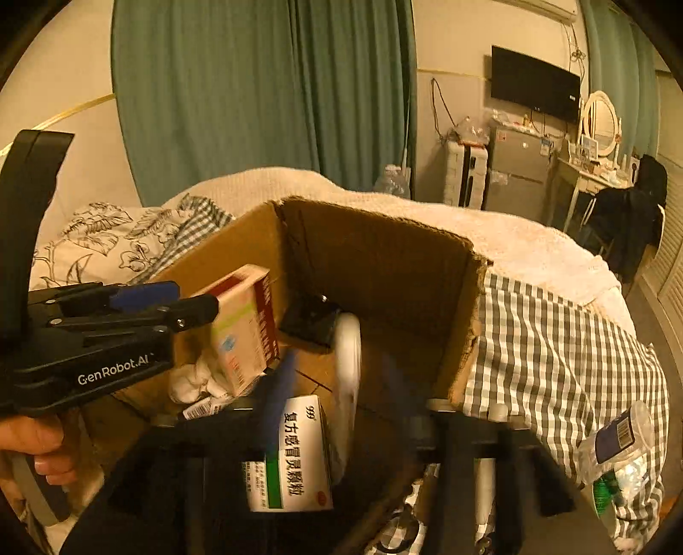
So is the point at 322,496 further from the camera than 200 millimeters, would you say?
No
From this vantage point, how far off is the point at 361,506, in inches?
Somewhere near 6.1 inches.
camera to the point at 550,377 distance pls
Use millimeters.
219 millimeters or so.
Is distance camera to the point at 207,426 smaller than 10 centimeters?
Yes
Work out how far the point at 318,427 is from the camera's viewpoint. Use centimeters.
Roughly 13.6 centimeters from the viewpoint.
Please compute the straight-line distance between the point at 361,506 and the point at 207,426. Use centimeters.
Around 17.1 centimeters.
